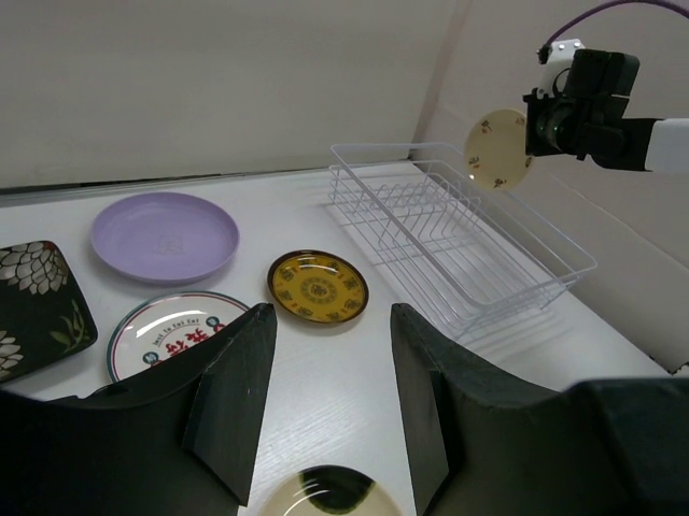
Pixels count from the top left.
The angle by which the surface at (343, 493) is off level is 13 deg.
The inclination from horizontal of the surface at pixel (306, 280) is 2 deg.
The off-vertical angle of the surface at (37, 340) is 86 deg.
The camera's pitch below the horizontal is 38 deg.
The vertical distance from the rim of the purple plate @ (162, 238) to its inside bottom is 1.7 centimeters.
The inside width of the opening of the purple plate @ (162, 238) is 17.8 centimeters.
